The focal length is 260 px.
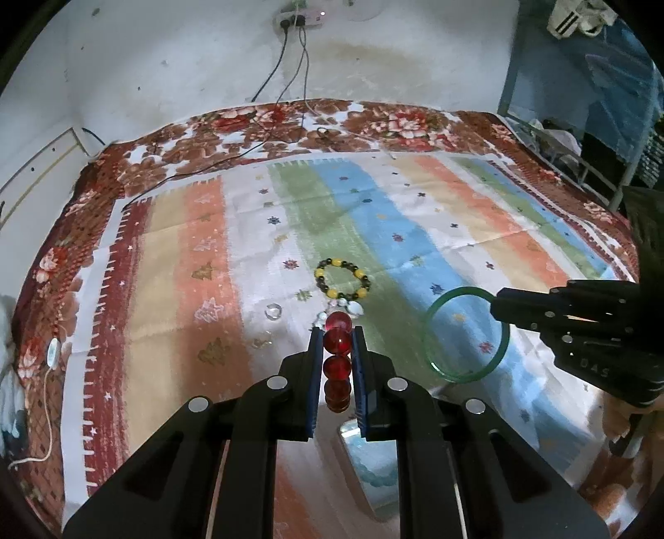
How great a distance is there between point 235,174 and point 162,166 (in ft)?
0.930

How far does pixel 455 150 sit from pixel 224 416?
1.068 m

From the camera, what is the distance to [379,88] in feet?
2.927

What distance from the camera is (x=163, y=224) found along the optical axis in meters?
0.420

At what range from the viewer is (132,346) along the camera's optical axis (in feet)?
0.830

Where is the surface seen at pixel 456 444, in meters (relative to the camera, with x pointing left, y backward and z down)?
(-0.034, -0.055, 0.049)

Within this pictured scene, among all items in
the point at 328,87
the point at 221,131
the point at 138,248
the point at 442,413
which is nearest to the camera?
the point at 442,413

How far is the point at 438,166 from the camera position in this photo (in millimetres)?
692

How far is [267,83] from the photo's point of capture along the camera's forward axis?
2.493 feet

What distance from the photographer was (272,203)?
48.4 cm

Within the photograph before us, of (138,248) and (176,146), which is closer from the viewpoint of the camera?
(138,248)

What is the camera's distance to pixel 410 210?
501 mm

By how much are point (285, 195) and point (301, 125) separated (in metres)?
0.448

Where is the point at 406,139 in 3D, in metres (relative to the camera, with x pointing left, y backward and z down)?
(-0.260, -0.819, -0.492)

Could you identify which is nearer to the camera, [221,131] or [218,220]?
[218,220]

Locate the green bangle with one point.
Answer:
(464, 333)

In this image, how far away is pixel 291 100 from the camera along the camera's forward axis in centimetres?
82.5

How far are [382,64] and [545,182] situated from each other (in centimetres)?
86.4
